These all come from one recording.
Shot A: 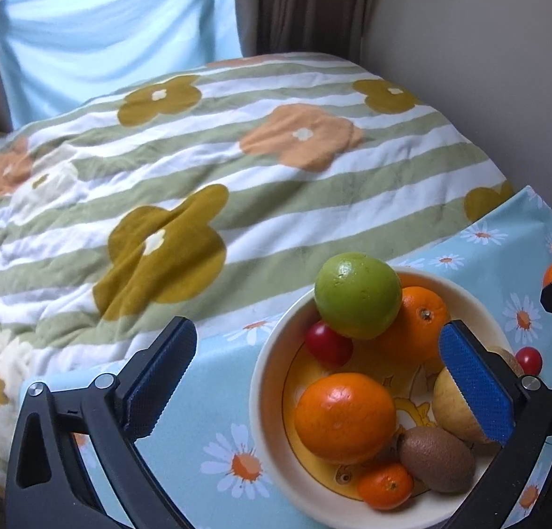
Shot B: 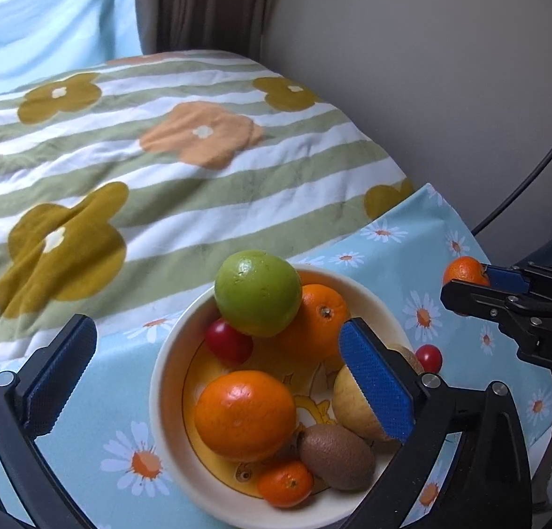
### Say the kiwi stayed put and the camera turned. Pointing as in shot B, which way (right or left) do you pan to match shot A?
left

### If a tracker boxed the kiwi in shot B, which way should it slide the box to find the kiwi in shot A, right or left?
right

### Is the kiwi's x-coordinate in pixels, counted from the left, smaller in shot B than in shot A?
yes

